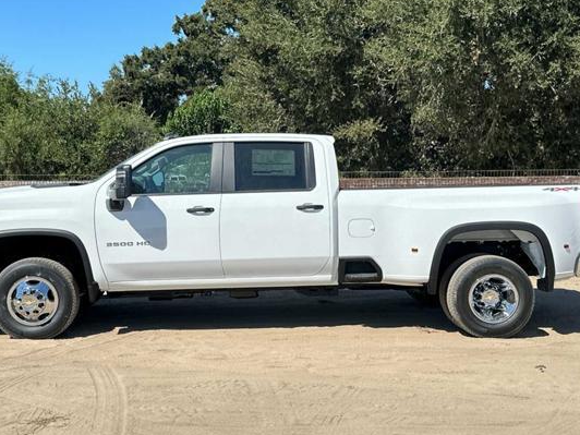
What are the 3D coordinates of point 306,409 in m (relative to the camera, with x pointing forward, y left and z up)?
(4.61, -0.12, -1.37)

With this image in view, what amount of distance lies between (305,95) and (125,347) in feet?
29.4

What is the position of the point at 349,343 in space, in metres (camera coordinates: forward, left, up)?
(6.25, -0.57, -1.22)

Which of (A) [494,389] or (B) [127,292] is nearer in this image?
(A) [494,389]

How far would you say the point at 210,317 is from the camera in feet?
24.0

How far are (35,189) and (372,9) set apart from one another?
834 cm

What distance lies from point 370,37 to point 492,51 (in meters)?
3.62

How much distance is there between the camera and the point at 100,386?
5049 millimetres

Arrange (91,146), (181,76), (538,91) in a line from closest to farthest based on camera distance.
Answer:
(538,91), (91,146), (181,76)

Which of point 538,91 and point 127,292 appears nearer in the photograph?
point 127,292

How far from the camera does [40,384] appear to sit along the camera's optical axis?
508cm

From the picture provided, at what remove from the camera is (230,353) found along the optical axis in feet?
19.4

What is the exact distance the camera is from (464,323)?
20.9 ft

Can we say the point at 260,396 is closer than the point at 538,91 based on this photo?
Yes

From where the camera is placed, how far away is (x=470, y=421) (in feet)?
14.6

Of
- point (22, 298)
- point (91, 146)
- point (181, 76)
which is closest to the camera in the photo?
point (22, 298)

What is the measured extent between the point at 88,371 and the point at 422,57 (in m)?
7.85

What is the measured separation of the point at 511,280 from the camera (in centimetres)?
637

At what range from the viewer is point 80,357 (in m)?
5.81

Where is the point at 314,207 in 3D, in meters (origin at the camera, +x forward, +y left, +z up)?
(6.30, -0.24, 0.10)

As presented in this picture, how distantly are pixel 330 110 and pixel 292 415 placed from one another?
1026 centimetres

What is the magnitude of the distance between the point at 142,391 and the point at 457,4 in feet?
26.8

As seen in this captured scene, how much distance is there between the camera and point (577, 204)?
642 cm
